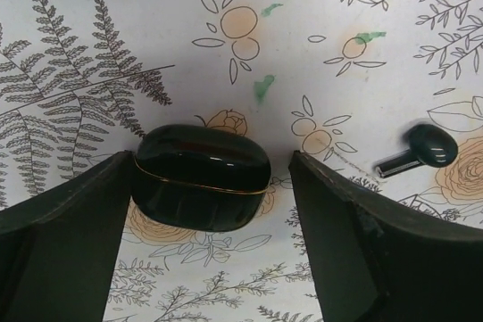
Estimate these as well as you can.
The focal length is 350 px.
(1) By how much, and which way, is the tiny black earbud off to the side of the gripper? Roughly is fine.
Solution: Right by 3 inches.
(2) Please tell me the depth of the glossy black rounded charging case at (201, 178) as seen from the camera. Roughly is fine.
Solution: 5 inches.
